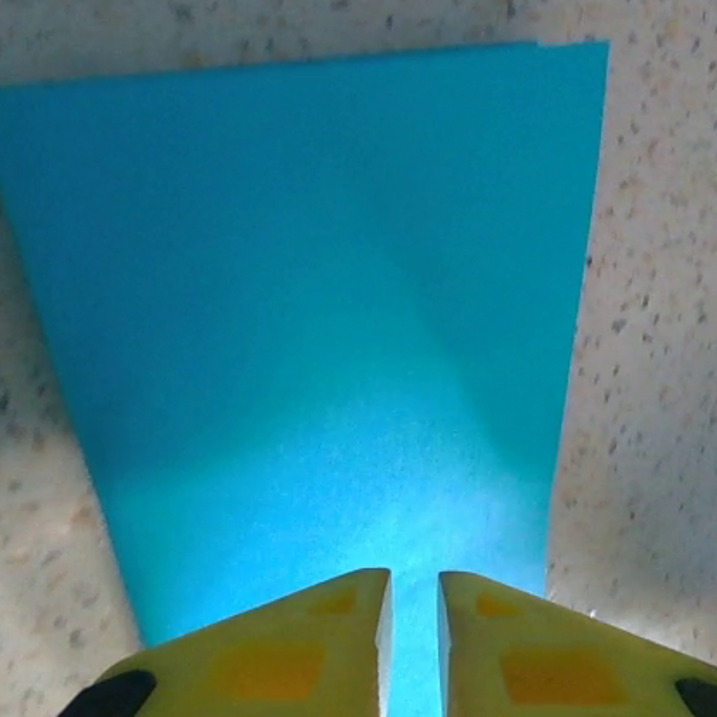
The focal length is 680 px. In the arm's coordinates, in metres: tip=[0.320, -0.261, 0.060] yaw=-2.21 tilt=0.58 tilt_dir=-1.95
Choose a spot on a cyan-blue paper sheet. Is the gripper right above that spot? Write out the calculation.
Cyan-blue paper sheet: at (303, 272)
Spot straight below the gripper: (296, 479)
Offset right in the image ≈ 0.003 m
Offset up in the image ≈ 0.040 m
Image right, in the arm's axes = (cos(yaw), sin(yaw)) = (cos(-2.21), sin(-2.21)) = (-0.597, -0.803)
Image up, in the arm's axes = (-sin(yaw), cos(yaw)) = (0.803, -0.597)
Move = offset right × image right + offset up × image up = 0.003 × (-0.597, -0.803) + 0.040 × (0.803, -0.597) = (0.030, -0.026) m
New position = tip + move = (0.320, -0.261) + (0.030, -0.026) = (0.350, -0.287) m
Length of the move = √(0.030² + (-0.026)²) = 0.040 m
Lined up (within 0.02 m)? 0.040 ≥ 0.02, so no
